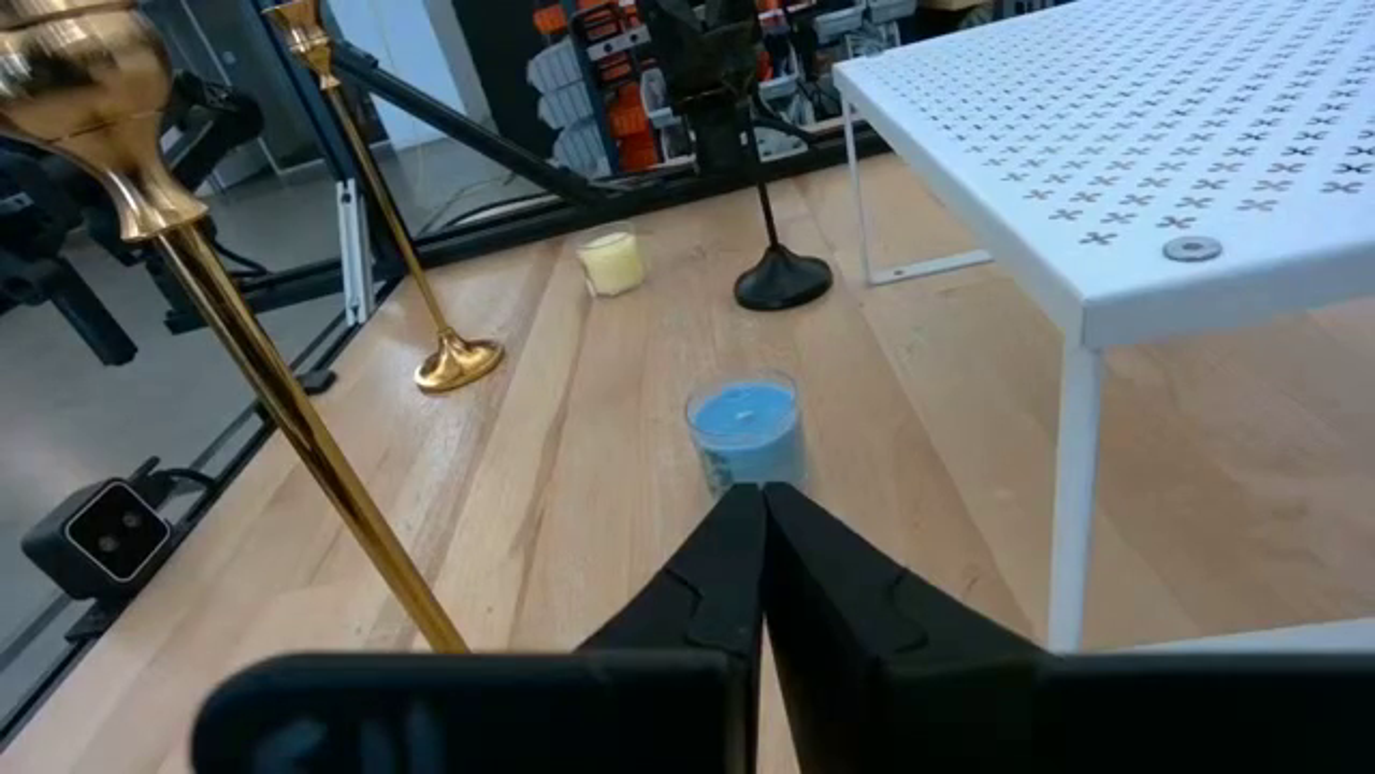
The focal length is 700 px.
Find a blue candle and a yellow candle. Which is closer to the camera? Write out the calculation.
Blue candle: at (742, 416), depth ≈ 30.8 cm
Yellow candle: at (609, 256), depth ≈ 54.4 cm
Comparison: 30.8 < 54.4
Closer to the camera: blue candle
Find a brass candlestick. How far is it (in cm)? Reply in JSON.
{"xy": [82, 54], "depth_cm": 12.1}
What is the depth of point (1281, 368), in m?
0.300
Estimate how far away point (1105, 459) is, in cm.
28.2
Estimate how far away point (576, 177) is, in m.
0.714
